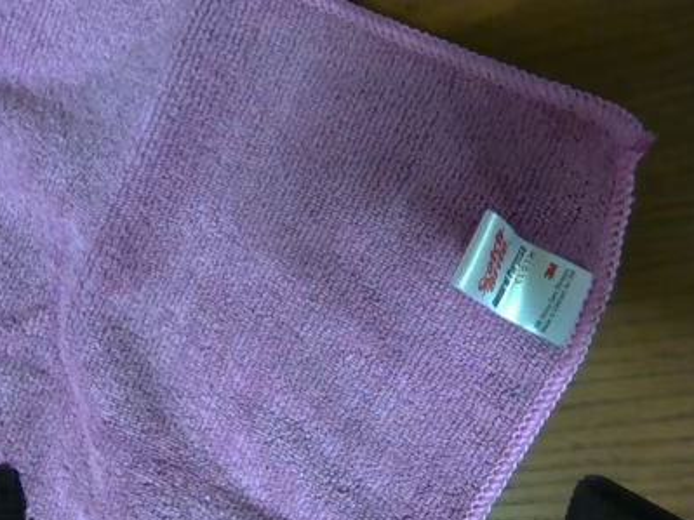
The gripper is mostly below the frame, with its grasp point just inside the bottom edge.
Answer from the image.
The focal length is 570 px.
Counting only the direction the gripper points, the lavender cloth @ x=113, y=209 is ahead of the jaw tips by 4 inches.
As far as I can tell, the small white label @ x=515, y=277 is 6 inches from the camera.
To grasp the lavender cloth @ x=113, y=209, the jaws have to slide left.
Aligning the claw with the small white label @ x=515, y=277 in the tool frame takes 2 inches right and 1 inch up.
